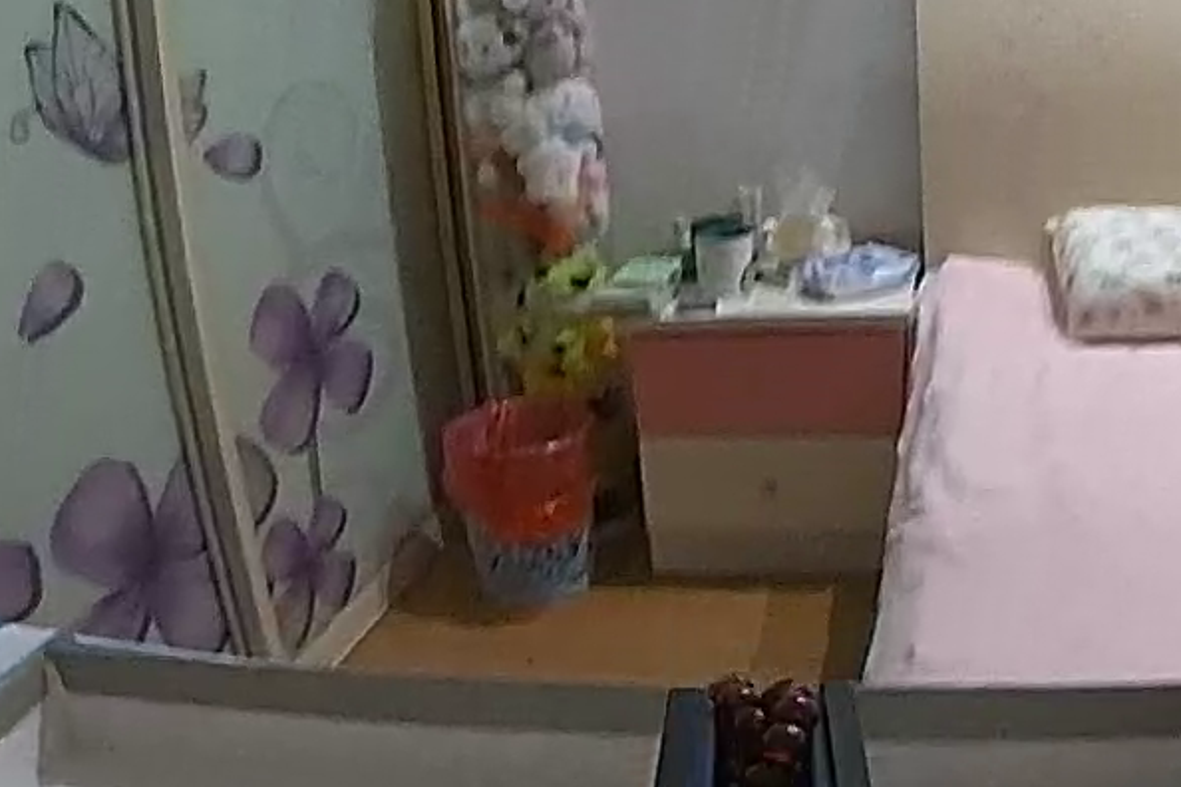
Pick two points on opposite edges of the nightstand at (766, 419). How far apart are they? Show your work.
Real size ≈ 46.4 cm
Endpoints: (764, 574), (768, 288)
Size in pixels = √((768 - 764)² + (574 - 288)²) = 286 px
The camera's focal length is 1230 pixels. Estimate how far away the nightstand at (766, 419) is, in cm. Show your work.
Distance from the camera = focal length · real size / size in pixels = 1230 · 46.4 / 286 = 199.6 cm
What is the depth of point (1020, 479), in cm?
124.2
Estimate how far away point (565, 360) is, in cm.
206.8
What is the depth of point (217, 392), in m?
1.514
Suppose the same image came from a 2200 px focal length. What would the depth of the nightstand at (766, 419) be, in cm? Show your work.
Distance from the camera = focal length · real size / size in pixels = 2200 · 46.4 / 286 = 356.9 cm
